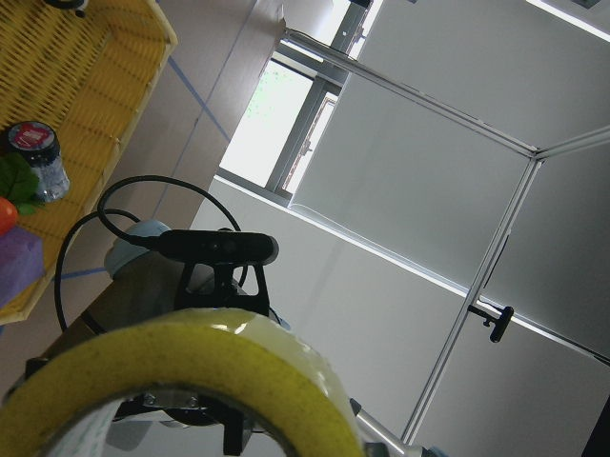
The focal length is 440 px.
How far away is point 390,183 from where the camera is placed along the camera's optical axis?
8.830 ft

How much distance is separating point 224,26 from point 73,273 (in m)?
0.564

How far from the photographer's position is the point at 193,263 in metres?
0.316

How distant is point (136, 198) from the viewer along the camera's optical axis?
0.876 m

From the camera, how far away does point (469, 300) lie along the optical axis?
1.416 meters

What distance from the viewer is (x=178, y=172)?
41.89 inches

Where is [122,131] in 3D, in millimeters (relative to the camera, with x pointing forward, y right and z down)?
(551, -227, -123)

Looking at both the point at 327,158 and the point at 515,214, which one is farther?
the point at 327,158

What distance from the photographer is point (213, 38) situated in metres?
0.880

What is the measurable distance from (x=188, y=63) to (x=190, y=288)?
24.02 inches

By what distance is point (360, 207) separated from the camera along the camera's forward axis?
8.847 ft

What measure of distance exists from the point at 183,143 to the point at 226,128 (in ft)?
1.021

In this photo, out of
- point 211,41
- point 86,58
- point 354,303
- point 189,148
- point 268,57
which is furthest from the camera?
point 354,303

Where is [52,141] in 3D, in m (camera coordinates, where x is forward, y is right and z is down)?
(0.452, -0.258, -0.091)

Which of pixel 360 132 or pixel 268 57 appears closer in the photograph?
pixel 268 57

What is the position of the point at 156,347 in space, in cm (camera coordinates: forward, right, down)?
(10.9, -3.6, 2.9)

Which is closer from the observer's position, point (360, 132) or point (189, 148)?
point (189, 148)

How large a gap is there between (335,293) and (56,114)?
7.222 feet

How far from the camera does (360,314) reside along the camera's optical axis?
8.516 ft

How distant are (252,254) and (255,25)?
3.128 feet

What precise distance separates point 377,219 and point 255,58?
161.7cm

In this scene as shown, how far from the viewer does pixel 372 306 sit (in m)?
2.594

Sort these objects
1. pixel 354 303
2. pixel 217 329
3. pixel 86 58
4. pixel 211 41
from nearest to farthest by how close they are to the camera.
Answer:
pixel 217 329 < pixel 86 58 < pixel 211 41 < pixel 354 303
